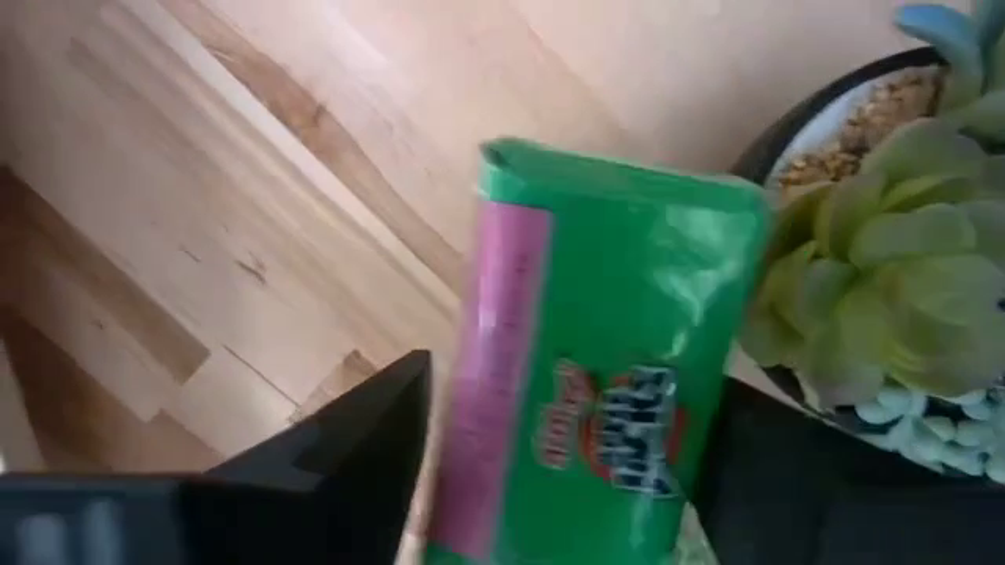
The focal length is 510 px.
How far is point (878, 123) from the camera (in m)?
0.13
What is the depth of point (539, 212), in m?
0.07
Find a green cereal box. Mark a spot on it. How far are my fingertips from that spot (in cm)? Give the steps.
Where the fingertips would meet: at (552, 375), depth ≈ 11.0 cm
Green cereal box: at (611, 361), depth ≈ 7.7 cm
Ahead = object depth − fingertip depth = 7.7 − 11.0 = -3.3 cm
Right of the fingertips ≈ 0.6 cm
Down from the fingertips ≈ -0.8 cm
Distance = √(ahead² + right² + down²) = √((-3.3)² + 0.6² + (-0.8)²) = 3.4 cm
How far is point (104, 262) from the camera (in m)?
0.20
